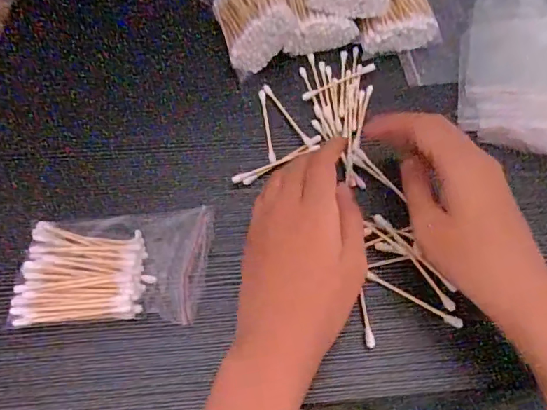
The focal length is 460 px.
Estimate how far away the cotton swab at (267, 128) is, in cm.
35.3
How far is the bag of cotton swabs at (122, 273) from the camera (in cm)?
28.9
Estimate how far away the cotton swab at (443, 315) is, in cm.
29.3
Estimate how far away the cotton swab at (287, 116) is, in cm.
35.7
